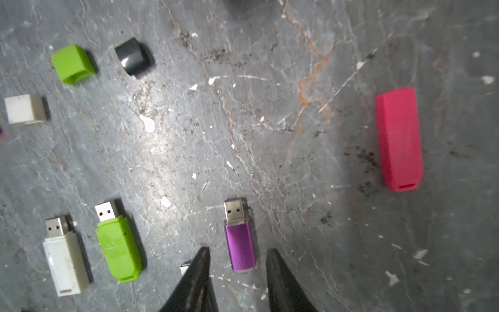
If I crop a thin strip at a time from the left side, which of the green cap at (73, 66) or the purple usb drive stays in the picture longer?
the purple usb drive
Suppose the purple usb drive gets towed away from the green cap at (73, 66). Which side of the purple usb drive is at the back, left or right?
left
